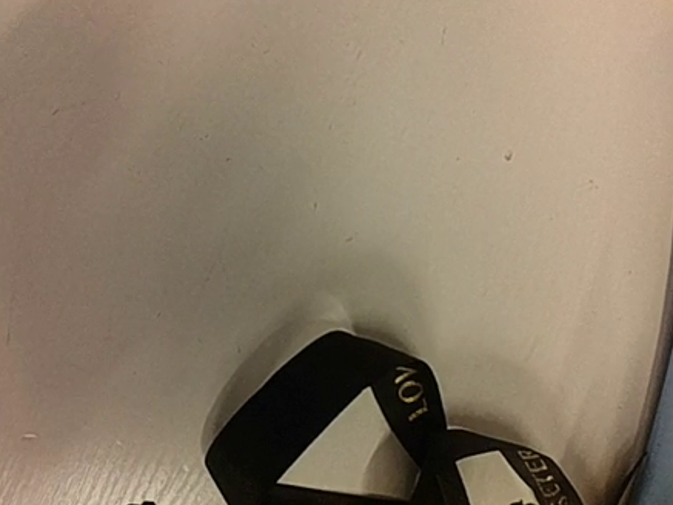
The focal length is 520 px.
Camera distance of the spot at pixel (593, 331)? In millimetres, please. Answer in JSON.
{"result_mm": 246}
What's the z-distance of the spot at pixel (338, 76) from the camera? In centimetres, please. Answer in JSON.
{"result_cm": 18.9}
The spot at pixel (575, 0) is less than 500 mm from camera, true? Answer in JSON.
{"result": true}
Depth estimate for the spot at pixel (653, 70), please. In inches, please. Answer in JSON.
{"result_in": 11.5}
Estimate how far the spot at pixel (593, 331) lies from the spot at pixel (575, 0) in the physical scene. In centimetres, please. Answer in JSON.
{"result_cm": 18.7}
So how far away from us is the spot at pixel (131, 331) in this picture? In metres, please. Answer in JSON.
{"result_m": 0.152}
